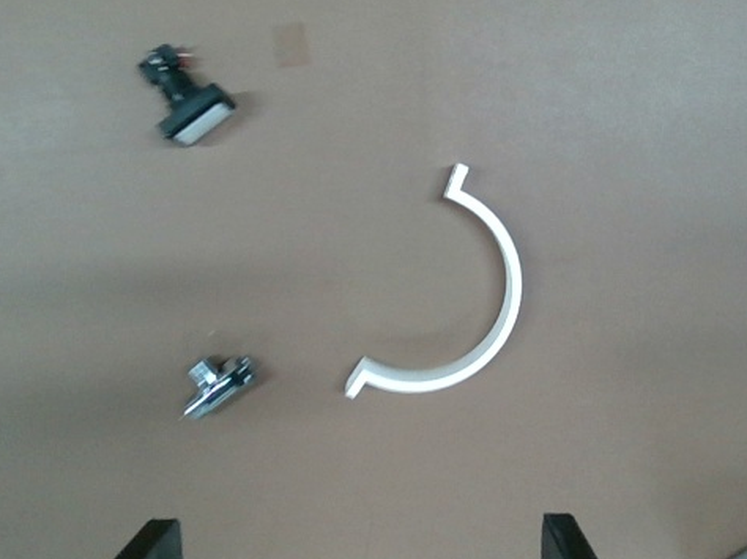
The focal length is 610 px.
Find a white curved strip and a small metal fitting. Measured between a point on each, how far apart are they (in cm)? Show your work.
White curved strip: pixel (379, 375), depth ≈ 47.0 cm
Small metal fitting: pixel (218, 383), depth ≈ 46.5 cm
Offset across the image ≈ 12.2 cm
Depth offset = 47.0 - 46.5 = 0.5 cm
Straight-line distance = √(offset across the image² + depth offset²) = √(12.2² + 0.5²) = 12.2 cm
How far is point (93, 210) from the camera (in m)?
0.449
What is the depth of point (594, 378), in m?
0.497
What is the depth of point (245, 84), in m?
0.436
